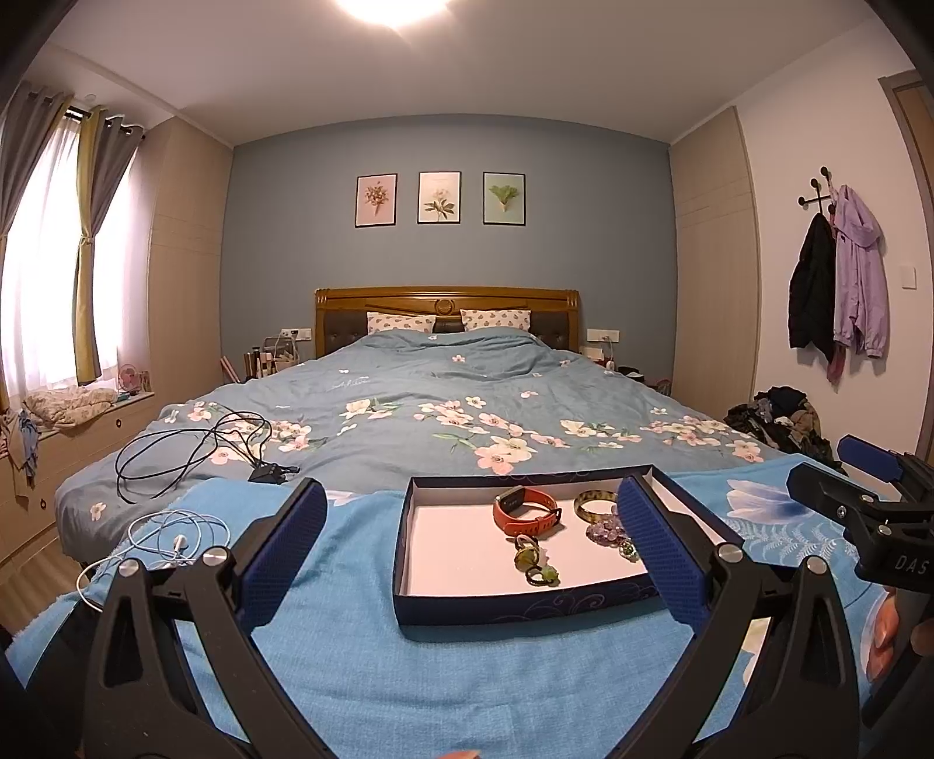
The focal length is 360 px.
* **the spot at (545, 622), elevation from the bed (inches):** 0
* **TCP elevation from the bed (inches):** 6
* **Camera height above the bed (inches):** 8
